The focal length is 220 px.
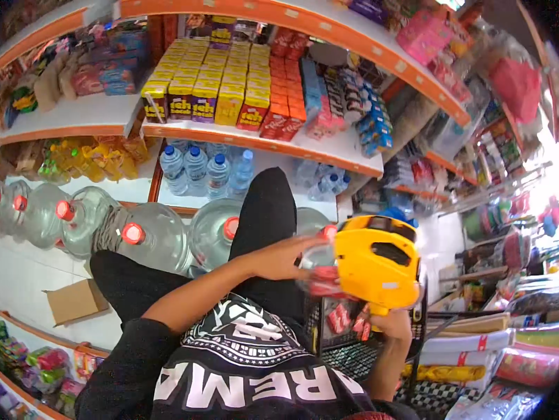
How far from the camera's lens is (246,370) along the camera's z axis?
0.649ft

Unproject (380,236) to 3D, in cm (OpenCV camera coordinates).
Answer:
(12.5, 3.3, 24.3)

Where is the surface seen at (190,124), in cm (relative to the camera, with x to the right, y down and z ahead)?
(-27.2, -26.5, 58.4)

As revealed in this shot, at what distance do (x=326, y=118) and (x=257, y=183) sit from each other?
1.045ft

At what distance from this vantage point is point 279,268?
0.346m

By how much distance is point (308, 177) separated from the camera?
1016 millimetres

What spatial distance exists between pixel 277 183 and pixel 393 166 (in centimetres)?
73.1

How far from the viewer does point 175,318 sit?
0.289 metres

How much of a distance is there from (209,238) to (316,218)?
43.1cm

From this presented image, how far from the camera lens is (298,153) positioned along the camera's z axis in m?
0.665

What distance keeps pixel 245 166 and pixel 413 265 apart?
63.9 centimetres

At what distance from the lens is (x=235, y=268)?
1.104 ft

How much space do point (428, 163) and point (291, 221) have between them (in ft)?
3.547

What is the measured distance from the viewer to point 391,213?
1.180 meters

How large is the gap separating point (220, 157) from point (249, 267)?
0.420 meters

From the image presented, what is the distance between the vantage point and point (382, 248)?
25.8 centimetres

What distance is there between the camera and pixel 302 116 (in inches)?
21.39

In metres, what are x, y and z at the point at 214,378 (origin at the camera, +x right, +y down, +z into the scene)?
(-0.068, 0.182, 0.170)
